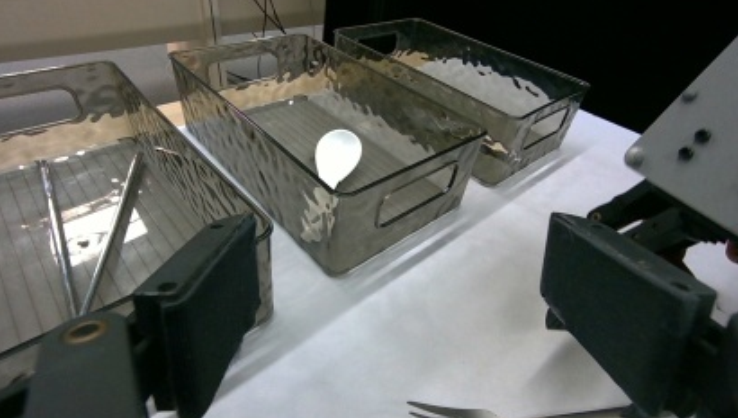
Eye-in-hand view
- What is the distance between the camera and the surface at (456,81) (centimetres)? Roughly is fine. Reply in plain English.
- The surface at (456,81) lies at roughly 54 centimetres from the camera.
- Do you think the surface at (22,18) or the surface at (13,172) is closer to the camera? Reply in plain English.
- Looking at the surface at (22,18) and the surface at (13,172), what sits nearer the lens is the surface at (13,172).
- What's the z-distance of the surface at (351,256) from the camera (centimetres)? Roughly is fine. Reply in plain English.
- The estimated depth of the surface at (351,256) from the camera is 27 centimetres.
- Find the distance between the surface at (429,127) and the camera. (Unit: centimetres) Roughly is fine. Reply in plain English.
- Relative to the camera, the surface at (429,127) sits at a depth of 35 centimetres.
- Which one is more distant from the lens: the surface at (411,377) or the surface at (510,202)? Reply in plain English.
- As for the surface at (411,377) and the surface at (510,202), the farther away is the surface at (510,202).
